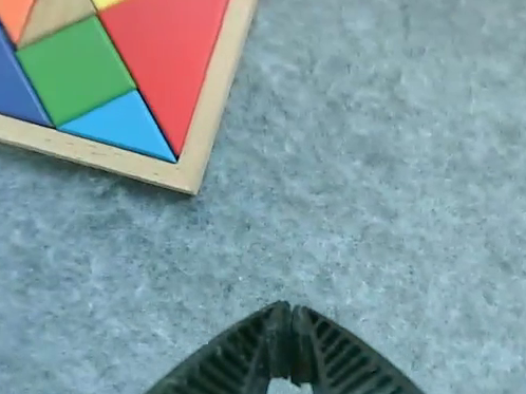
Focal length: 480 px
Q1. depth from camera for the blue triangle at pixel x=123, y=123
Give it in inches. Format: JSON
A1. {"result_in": 7.4}

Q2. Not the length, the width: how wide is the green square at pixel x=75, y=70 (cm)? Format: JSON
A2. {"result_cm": 3.4}

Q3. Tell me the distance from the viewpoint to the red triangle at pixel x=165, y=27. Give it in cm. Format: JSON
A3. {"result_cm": 19.5}

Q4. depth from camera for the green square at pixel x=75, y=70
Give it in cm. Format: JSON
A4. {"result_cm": 18.9}

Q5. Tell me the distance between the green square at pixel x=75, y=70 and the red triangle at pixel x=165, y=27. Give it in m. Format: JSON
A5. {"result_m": 0.039}

